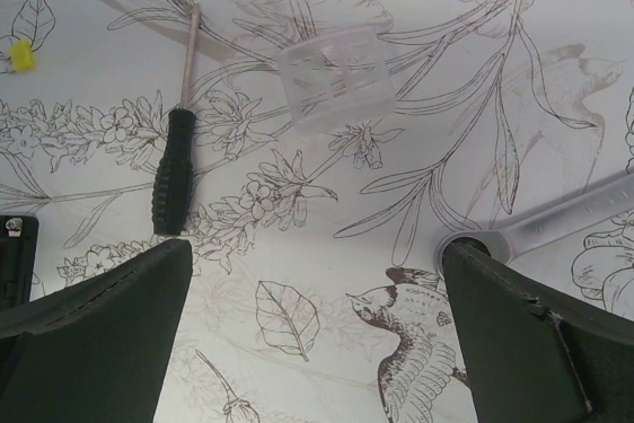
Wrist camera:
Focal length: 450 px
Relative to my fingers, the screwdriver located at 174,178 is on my left.
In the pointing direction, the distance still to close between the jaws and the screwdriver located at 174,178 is 0.086 metres.
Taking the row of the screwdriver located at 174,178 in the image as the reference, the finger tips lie below it.
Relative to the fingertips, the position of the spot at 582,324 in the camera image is lower.
